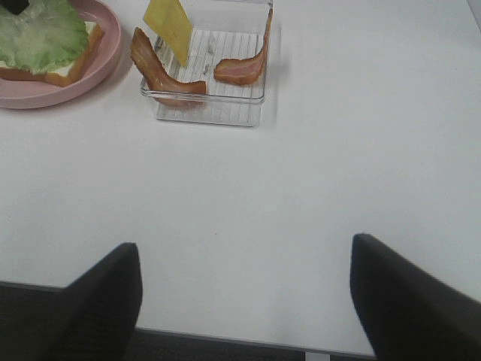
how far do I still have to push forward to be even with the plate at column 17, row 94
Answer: roughly 13.8 inches
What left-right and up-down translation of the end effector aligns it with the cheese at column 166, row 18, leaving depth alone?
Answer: 3.2 inches left, 3.0 inches up
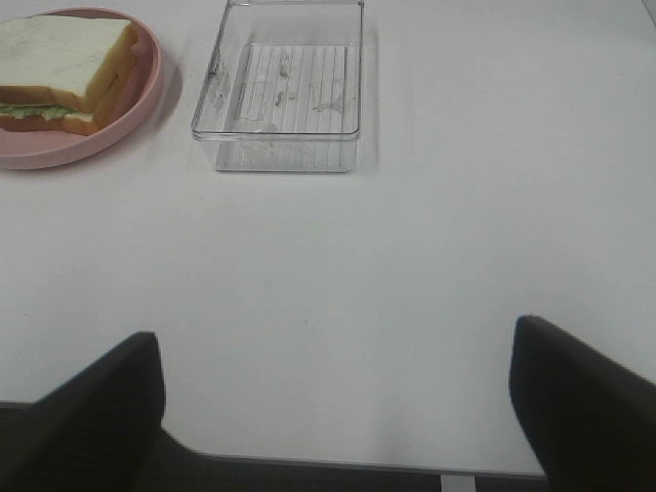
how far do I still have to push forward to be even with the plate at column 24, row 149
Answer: roughly 13.7 inches
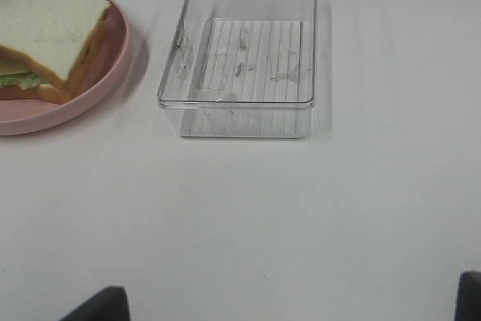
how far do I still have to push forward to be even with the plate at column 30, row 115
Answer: roughly 12.4 inches
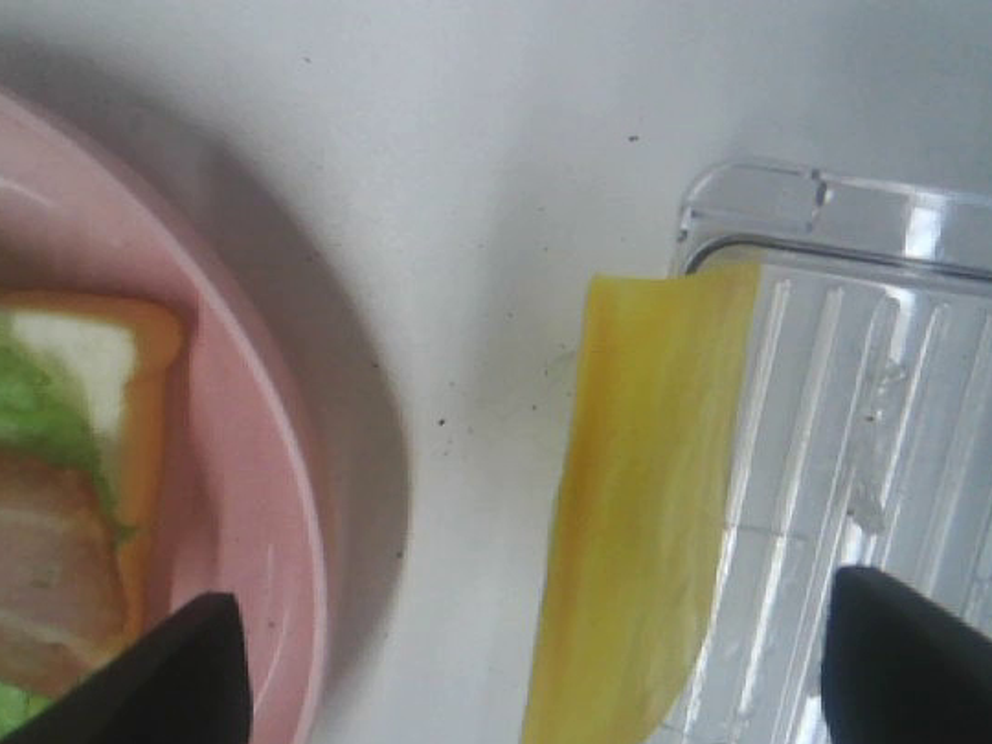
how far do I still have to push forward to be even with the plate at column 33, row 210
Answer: roughly 3.8 inches
